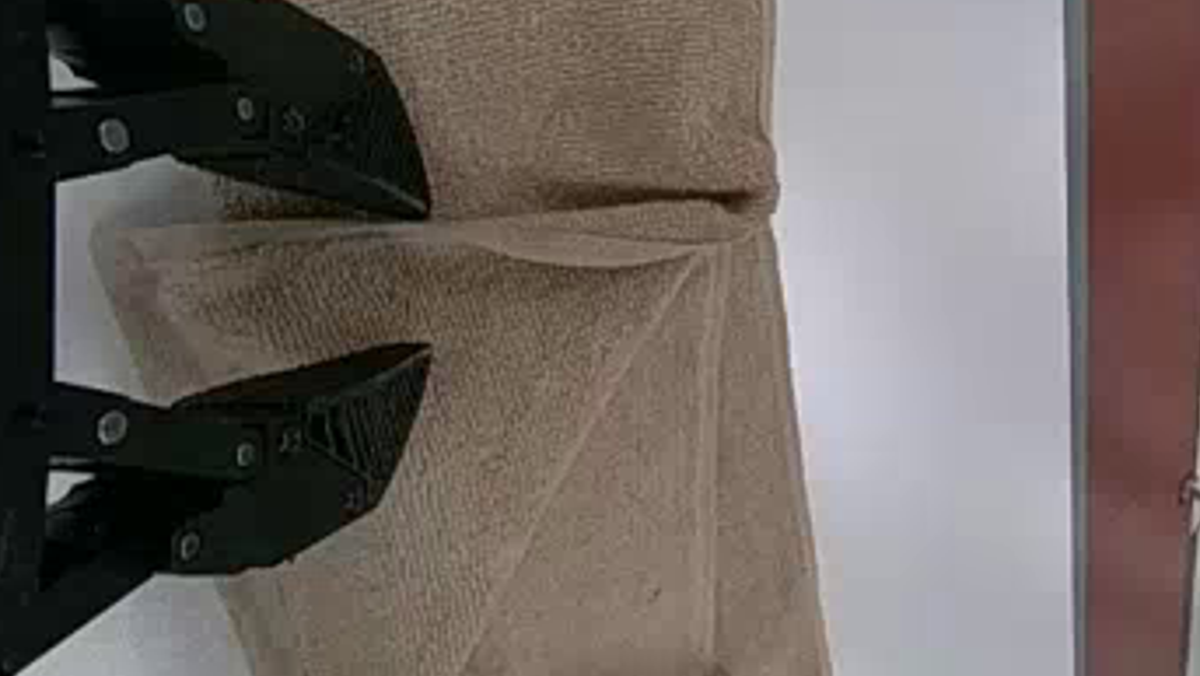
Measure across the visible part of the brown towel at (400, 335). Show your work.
Physical size ≈ 20.6 cm
Edges: (139, 358), (780, 304)
Size in pixels = sqrt((780 - 139)^2 + (358 - 304)^2) = 643 px
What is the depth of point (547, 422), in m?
0.238
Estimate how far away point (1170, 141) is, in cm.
227.1
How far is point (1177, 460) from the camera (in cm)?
283.9
